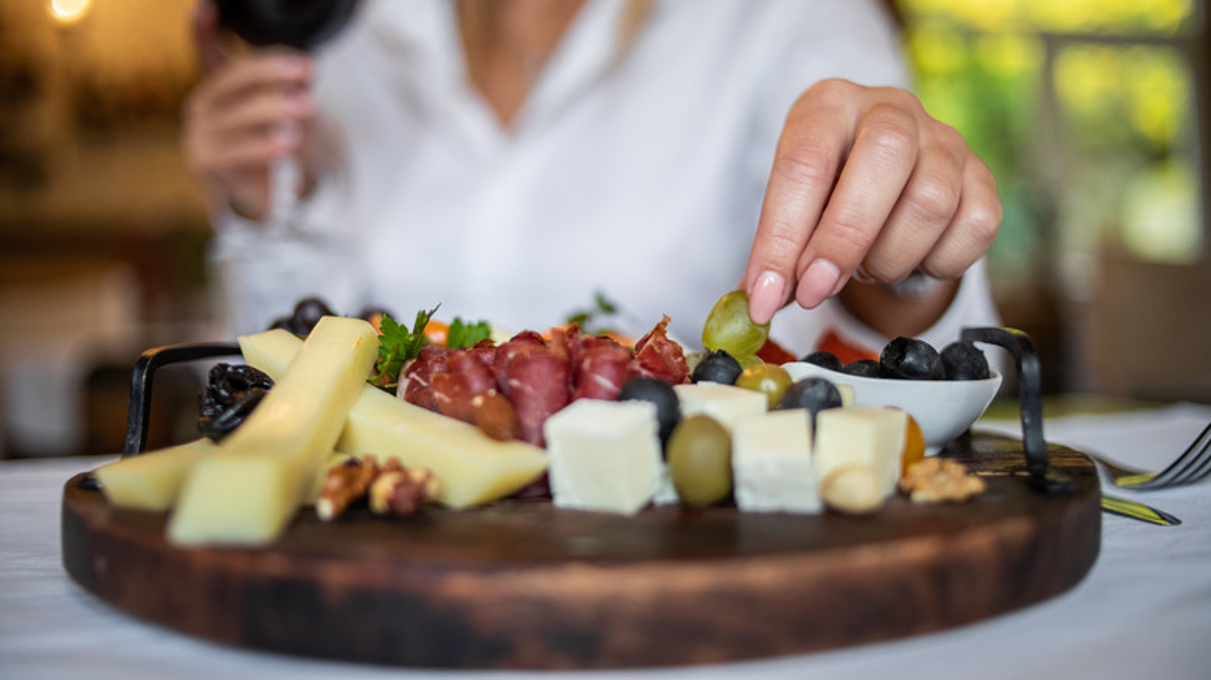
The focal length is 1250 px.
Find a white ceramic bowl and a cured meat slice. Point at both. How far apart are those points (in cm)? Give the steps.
White ceramic bowl: pixel (916, 399), depth ~ 42.6 cm
Cured meat slice: pixel (536, 387), depth ~ 40.0 cm
Gap in the image plane ~ 12.8 cm
Depth gap = 42.6 - 40.0 = 2.6 cm
Total distance = sqrt(gap in the image plane**2 + depth gap**2) = sqrt(12.8**2 + 2.6**2) = 13.1 cm
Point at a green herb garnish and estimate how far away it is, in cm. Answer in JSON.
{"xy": [398, 348], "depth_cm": 45.1}
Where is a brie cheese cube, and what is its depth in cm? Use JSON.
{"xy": [604, 455], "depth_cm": 35.9}
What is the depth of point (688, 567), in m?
0.31
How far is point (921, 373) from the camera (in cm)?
42.8
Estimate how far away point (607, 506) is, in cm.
36.7
